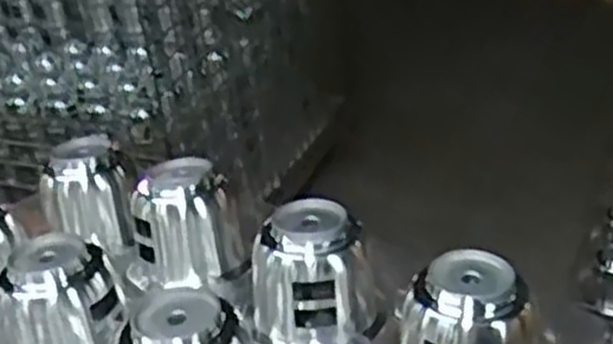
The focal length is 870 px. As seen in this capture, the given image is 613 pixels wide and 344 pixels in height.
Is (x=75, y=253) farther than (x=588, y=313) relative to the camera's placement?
No

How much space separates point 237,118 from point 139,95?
32.7cm

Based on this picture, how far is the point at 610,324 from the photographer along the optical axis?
120.4 cm

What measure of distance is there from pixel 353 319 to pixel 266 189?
1976mm

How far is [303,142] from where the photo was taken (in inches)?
106.52

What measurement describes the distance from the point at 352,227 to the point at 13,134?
158.8 centimetres

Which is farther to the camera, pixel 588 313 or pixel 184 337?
pixel 588 313

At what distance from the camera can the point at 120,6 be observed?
2610 millimetres

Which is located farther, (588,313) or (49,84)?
(49,84)

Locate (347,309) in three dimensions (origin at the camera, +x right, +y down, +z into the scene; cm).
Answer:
(2.4, 8.2, 51.6)

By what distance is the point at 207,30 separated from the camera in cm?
233.1

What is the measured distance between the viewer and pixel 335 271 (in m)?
0.51

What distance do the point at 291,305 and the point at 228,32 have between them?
1.95m

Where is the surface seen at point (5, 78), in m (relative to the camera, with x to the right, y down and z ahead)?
(-0.815, -0.253, 2.378)

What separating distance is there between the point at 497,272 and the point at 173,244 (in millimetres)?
231

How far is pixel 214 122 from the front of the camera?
231.3 centimetres

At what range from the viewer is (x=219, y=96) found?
2280 mm

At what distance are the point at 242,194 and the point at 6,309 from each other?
1.80 metres

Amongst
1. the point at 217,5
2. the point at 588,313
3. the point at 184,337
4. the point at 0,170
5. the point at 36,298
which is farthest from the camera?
the point at 217,5

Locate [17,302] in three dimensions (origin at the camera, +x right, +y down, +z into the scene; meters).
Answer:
(-0.165, 0.074, 0.500)

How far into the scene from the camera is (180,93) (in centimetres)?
202.6

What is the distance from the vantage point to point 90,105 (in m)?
2.06

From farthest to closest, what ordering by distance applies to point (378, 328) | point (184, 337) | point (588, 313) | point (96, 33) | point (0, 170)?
point (96, 33) → point (0, 170) → point (588, 313) → point (378, 328) → point (184, 337)
